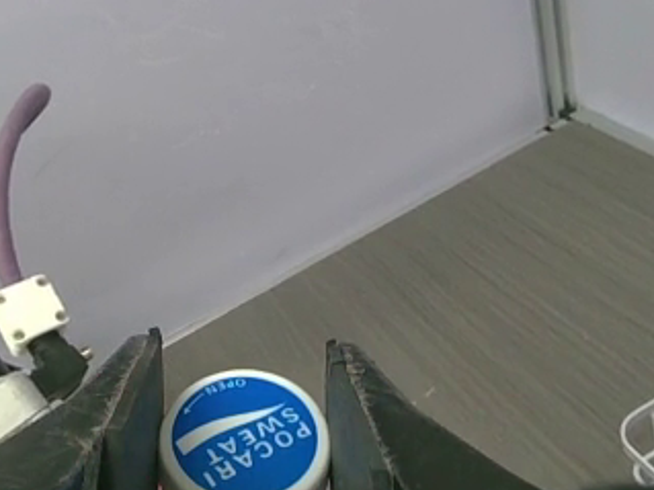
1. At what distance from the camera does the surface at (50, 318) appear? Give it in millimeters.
236 millimeters
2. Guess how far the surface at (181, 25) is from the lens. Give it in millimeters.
792 millimeters
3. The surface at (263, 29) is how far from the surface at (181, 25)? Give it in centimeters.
8.8 centimeters
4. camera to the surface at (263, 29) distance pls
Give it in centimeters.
83.3 centimeters
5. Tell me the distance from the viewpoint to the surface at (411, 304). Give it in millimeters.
815 millimeters
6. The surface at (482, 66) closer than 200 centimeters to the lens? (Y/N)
Y
